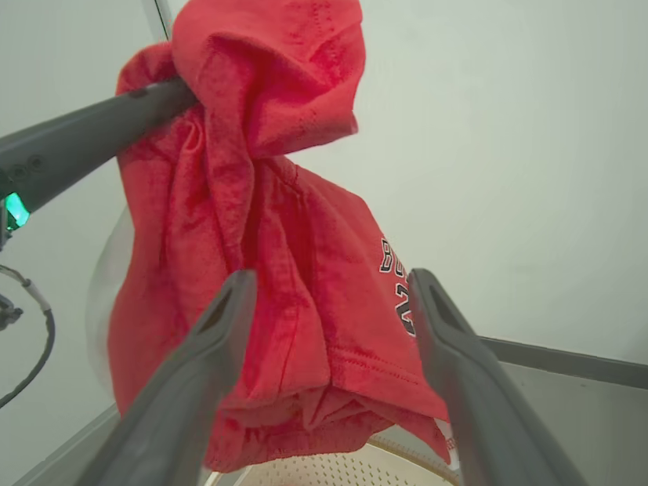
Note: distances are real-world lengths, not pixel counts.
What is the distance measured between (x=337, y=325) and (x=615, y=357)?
2.091 feet

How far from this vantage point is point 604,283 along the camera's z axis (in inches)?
21.34

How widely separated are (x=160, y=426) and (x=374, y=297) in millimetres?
124

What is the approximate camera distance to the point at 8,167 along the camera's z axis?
0.465ft

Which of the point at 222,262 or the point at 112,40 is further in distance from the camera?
the point at 112,40

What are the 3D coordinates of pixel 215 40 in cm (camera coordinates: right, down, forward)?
(-4.0, -7.6, 15.2)

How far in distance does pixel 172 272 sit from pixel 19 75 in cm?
65.1

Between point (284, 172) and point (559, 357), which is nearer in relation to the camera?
point (284, 172)

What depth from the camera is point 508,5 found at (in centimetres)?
47.8

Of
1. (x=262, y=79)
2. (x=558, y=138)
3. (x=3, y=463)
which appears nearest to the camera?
(x=262, y=79)

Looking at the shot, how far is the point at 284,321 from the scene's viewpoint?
16.9 centimetres

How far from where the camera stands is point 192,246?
16.7cm

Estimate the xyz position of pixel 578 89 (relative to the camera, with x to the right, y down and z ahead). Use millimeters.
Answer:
(322, -195, 471)

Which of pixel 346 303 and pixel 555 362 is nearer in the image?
pixel 346 303

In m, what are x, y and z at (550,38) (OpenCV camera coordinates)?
(0.281, -0.254, 0.467)

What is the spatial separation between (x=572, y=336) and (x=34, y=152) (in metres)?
0.721

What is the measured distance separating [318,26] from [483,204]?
20.10 inches

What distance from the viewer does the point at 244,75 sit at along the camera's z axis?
156 mm

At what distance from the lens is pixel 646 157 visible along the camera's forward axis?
0.457 metres

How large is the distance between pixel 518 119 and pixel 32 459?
940 millimetres

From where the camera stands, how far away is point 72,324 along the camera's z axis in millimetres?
688

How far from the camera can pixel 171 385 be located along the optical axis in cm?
7.3

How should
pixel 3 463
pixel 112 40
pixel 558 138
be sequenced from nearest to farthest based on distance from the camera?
pixel 558 138 → pixel 3 463 → pixel 112 40
